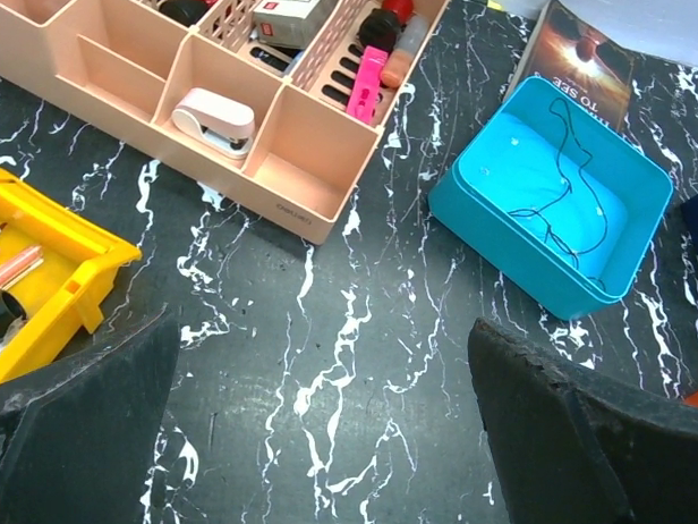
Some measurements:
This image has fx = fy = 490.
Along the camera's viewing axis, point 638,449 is 7 cm out.
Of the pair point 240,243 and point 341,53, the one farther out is point 341,53.
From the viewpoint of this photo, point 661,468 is 6 cm away.
